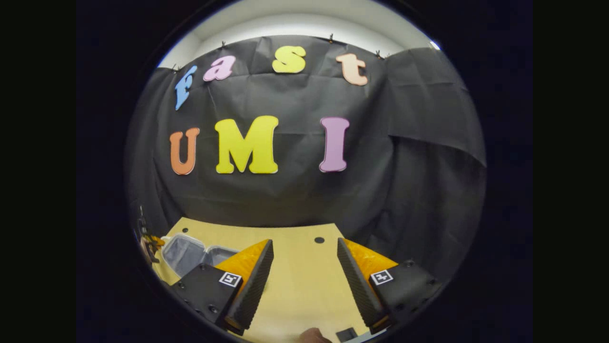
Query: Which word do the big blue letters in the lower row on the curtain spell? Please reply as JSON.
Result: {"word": "UMI", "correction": "The letters in the lower row aren't blue; they are orange, yellow and purple."}
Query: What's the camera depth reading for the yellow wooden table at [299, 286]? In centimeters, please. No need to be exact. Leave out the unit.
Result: 46
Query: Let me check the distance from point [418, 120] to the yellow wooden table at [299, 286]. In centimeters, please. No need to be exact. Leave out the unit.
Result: 105
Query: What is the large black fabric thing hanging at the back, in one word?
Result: Curtain
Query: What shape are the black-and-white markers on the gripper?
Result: Roughly square
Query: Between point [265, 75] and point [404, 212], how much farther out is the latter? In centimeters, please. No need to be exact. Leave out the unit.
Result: 20
